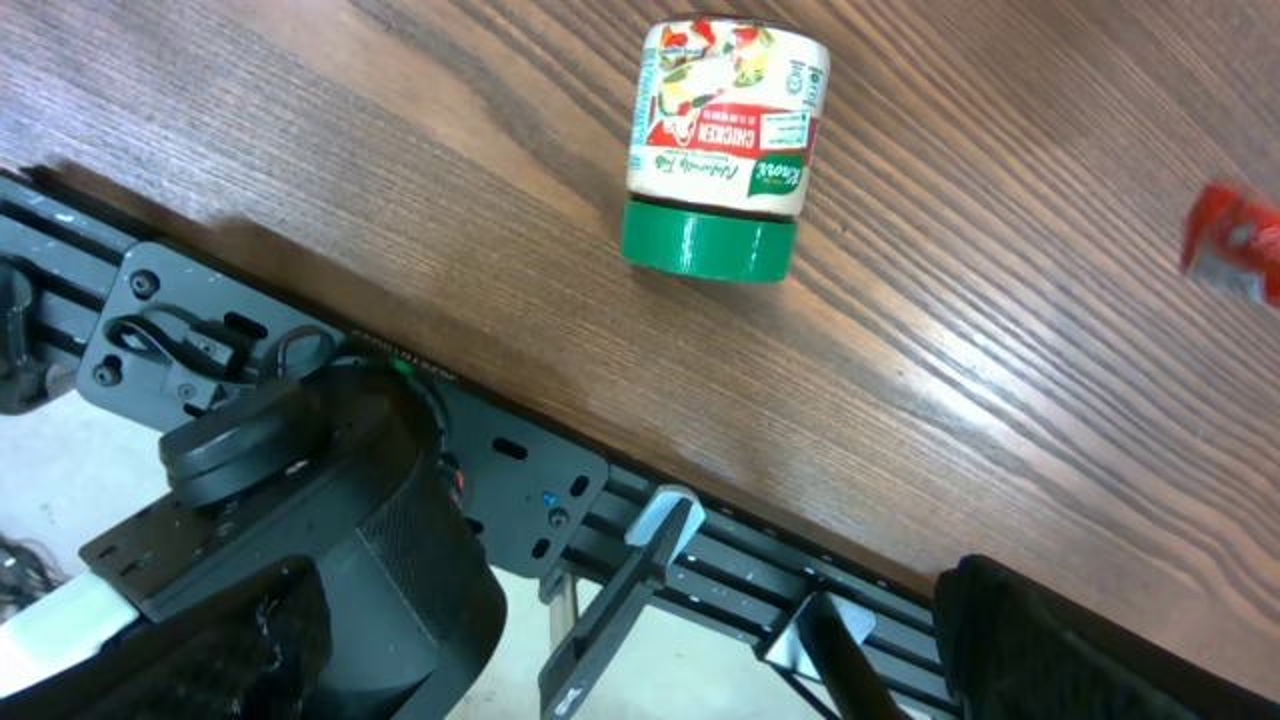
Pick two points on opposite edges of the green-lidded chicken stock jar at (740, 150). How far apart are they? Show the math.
True size ≈ 6.2 cm
Edge pixels: (632, 133), (810, 161)
Size in the image = √((810 - 632)² + (161 - 133)²) = 180 px
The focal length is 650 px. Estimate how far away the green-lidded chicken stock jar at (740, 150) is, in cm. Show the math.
Depth = focal length · true size / size in the image = 650 · 6.2 / 180 = 22.4 cm
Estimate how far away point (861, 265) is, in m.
0.303
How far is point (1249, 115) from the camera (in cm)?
31.0
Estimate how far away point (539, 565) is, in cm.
28.3
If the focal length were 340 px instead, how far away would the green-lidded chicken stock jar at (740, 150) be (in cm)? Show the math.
Depth = focal length · true size / size in the image = 340 · 6.2 / 180 = 11.7 cm
